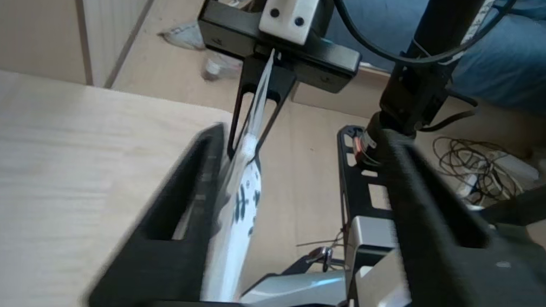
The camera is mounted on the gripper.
- Straight-line distance, the point at (57, 138) to the point at (317, 102)? I need it in m. Use a full sentence.
- The distance of the point at (57, 138) from the point at (317, 102) is about 1.45 metres.
- what depth is the point at (293, 139) at
I need it in m. Use a full sentence.
- The depth of the point at (293, 139) is 1.55 metres.
- How far apart are the point at (281, 197) and the point at (103, 130) in real space, point to point? I need it in m. Use a full sentence.
- The segment joining the point at (281, 197) and the point at (103, 130) has a length of 1.00 metres.
- What is the depth value of the point at (317, 102)? I need it in m. Use a full sentence.
- In this image, the depth of the point at (317, 102) is roughly 1.72 metres.
- Is the separation between the point at (57, 138) and the camera under 0.6 metres?
- Yes.
- Work out how far the point at (144, 31) is from the camera's viewpoint. I need it in m. Use a full sentence.
- The depth of the point at (144, 31) is 1.89 metres.
